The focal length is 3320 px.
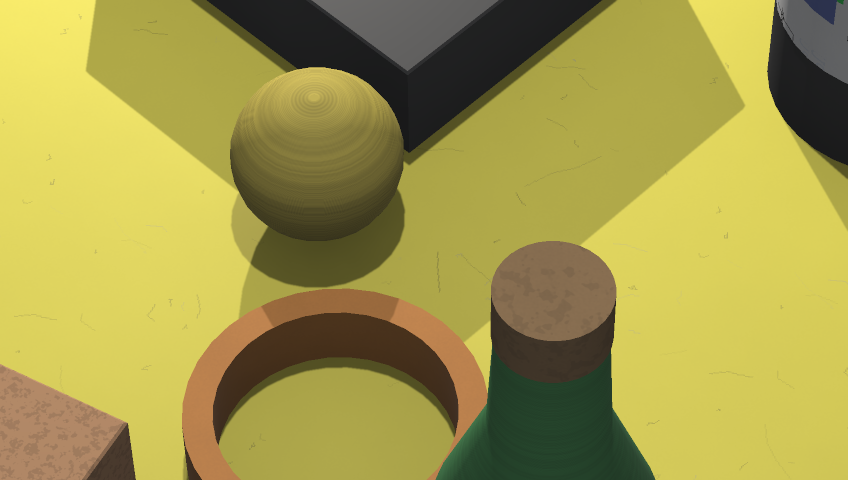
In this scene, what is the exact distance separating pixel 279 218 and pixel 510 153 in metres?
0.094

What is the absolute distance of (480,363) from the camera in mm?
1063

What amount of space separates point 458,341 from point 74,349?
0.127 metres

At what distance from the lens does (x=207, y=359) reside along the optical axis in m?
1.035

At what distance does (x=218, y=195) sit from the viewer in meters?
1.106

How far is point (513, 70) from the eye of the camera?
1.138 meters

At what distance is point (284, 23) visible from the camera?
3.694 ft

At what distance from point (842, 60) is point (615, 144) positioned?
3.44 inches

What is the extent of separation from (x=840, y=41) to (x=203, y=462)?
0.248 meters

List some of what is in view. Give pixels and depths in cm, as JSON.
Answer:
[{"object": "ball", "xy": [317, 154], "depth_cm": 105.2}]

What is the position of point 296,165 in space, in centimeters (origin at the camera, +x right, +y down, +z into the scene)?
(-4.0, -2.4, 105.3)

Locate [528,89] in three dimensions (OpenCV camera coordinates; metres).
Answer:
(0.036, -0.051, 1.133)

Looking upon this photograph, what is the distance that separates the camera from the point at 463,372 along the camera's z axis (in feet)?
3.383

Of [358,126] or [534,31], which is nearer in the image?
[358,126]

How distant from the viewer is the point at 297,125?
1053 millimetres

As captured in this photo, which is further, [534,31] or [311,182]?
[534,31]

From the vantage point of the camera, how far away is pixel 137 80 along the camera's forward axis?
1.138 meters

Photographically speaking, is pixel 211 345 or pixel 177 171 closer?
pixel 211 345
